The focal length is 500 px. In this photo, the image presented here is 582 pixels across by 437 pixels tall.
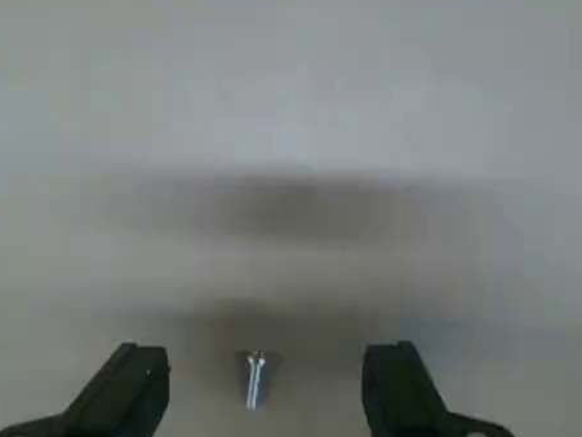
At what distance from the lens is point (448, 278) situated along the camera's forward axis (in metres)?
0.248

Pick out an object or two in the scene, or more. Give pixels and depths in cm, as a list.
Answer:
- screw (254, 379): 25.7 cm

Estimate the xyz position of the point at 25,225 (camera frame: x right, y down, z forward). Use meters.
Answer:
(-0.134, 0.003, 0.253)

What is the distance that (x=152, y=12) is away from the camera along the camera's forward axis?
0.789ft

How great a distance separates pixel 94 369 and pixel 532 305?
224mm

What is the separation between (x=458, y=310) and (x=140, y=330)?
0.161m

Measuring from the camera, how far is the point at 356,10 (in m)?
0.237

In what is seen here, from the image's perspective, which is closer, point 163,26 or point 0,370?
point 163,26

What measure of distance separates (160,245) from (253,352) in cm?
7.2

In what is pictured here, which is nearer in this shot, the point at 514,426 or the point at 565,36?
the point at 565,36

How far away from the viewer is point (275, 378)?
0.842 feet

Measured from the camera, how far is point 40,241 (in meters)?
0.254

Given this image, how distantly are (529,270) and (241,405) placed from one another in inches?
6.30

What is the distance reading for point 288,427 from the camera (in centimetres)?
25.9

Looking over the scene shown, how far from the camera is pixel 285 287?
25.2 cm

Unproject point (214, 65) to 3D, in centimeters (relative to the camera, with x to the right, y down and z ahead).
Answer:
(-3.7, -7.5, 24.2)

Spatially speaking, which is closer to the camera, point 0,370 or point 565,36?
point 565,36

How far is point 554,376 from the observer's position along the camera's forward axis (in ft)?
0.824
